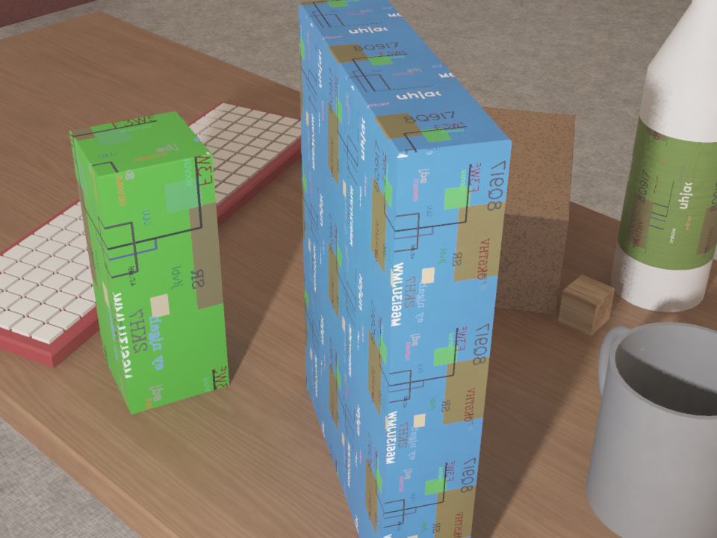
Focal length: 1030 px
Input: Estimate, in the real 3D scene, the distance from the mug @ [652, 442] to the box @ [154, 256]. (in millimetres)
Output: 323 millimetres
Input: How far off is the block @ [585, 305] from the spot at [468, 286] (millimetres)?
Output: 332 millimetres
Input: which is deeper the box @ [154, 256] or the spot at [455, 260]
Output: The box @ [154, 256]
